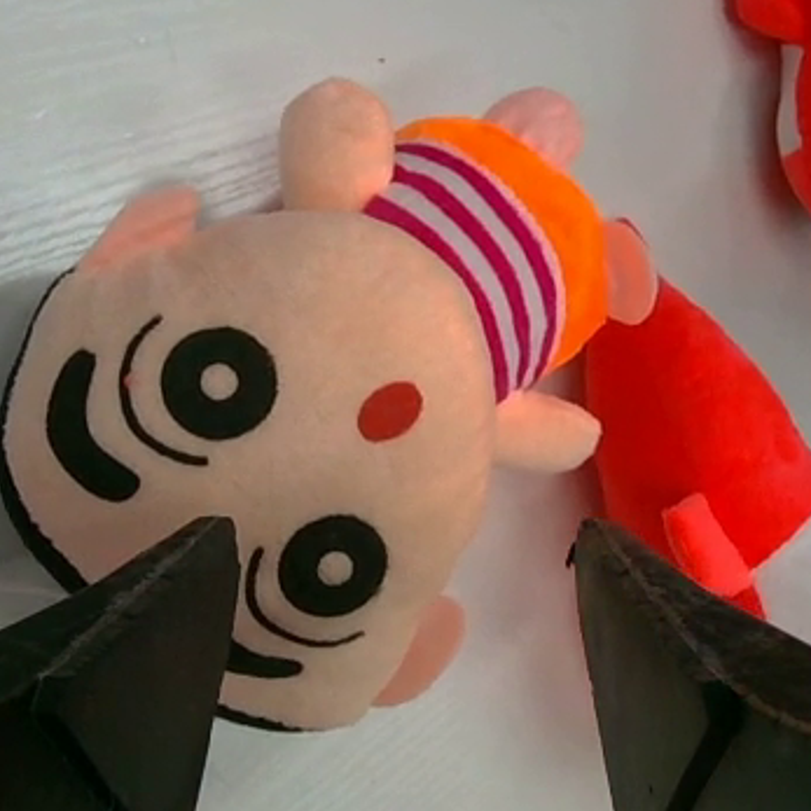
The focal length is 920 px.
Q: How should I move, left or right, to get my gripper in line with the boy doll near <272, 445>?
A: left
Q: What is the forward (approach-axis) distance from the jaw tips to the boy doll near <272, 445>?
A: approximately 24 millimeters
